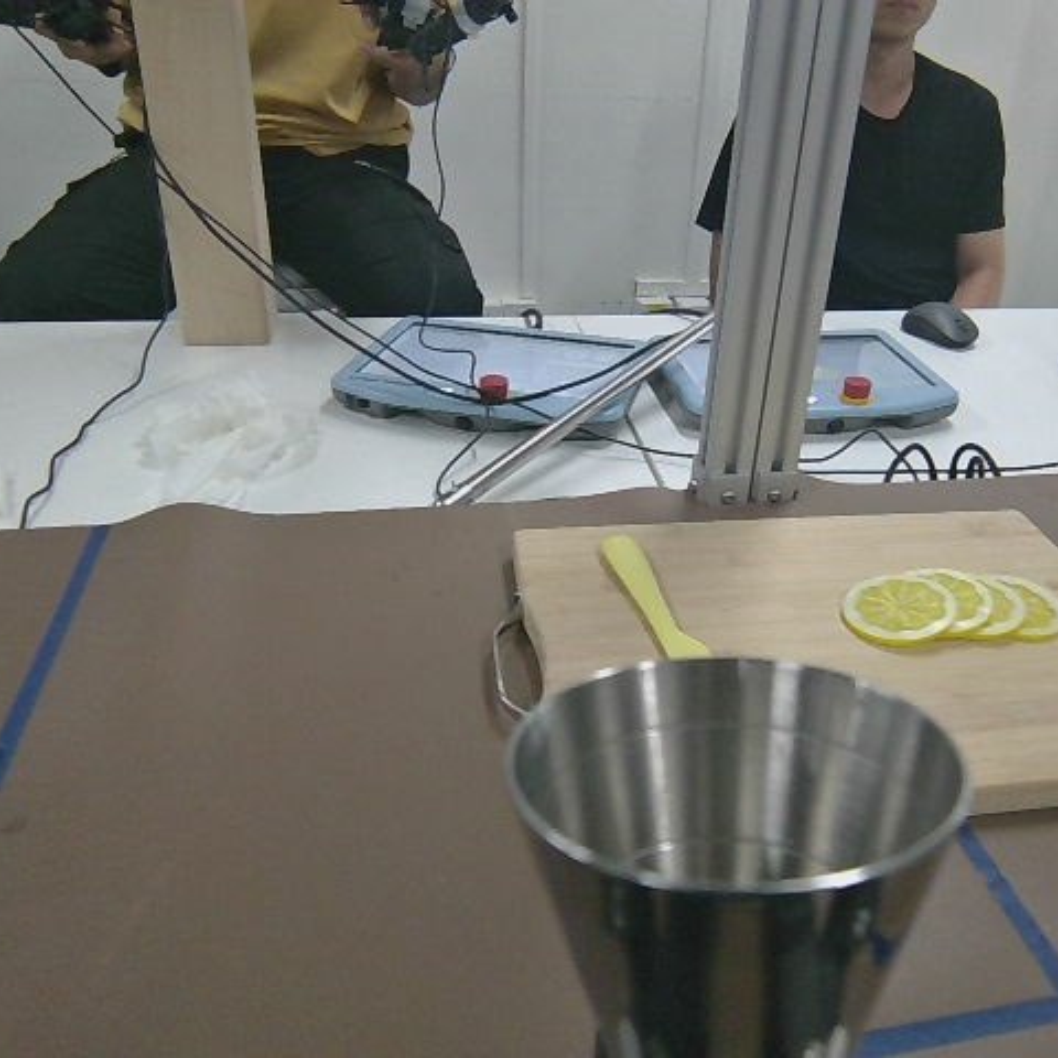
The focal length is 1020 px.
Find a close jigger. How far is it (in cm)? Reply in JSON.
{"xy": [739, 821], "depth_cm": 14.1}
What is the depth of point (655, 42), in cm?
231.7
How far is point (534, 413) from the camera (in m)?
0.970
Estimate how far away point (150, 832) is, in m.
0.410
